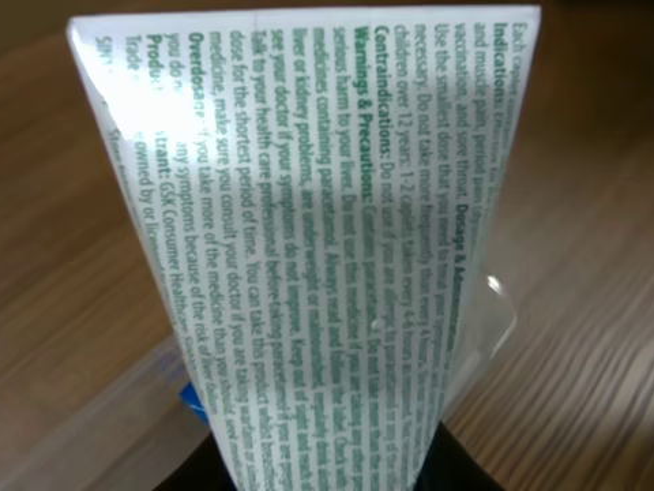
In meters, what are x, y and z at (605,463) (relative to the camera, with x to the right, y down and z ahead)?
(0.198, 0.154, 0.306)

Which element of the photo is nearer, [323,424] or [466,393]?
[323,424]

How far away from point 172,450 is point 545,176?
383 millimetres

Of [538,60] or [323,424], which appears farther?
[538,60]

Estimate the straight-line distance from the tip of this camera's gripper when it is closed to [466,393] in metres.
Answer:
0.258

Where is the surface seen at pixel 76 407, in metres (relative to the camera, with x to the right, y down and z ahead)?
(-0.169, 0.109, 0.299)

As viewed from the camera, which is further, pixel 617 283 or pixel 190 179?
pixel 617 283

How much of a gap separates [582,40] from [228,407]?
0.581 metres

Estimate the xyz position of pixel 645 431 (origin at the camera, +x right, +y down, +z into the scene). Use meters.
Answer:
(0.234, 0.137, 0.317)

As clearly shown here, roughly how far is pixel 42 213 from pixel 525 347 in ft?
1.296

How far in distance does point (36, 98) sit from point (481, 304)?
1.408ft

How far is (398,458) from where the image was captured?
0.066 meters

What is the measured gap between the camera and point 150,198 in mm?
58

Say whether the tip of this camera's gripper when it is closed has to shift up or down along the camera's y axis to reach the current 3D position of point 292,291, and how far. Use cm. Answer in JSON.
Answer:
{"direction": "up", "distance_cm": 2.8}

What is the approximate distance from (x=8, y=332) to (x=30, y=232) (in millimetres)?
79

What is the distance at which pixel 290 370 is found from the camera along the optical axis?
63 millimetres

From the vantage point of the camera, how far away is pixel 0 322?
31.9cm

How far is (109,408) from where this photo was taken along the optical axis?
0.300m

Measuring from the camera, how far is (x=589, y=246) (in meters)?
0.379

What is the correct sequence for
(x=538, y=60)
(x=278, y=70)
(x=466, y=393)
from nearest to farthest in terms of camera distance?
(x=278, y=70), (x=466, y=393), (x=538, y=60)

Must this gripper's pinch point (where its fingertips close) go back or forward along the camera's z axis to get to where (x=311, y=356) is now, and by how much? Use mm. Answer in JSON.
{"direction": "back", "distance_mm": 32}

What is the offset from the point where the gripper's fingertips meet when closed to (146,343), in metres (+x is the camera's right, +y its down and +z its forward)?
(-0.131, 0.036, 0.224)

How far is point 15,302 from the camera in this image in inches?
12.80

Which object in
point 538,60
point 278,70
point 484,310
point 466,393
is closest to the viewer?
point 278,70

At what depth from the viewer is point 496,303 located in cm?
35.1

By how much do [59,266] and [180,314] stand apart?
1.089 ft

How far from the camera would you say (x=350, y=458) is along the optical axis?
66mm
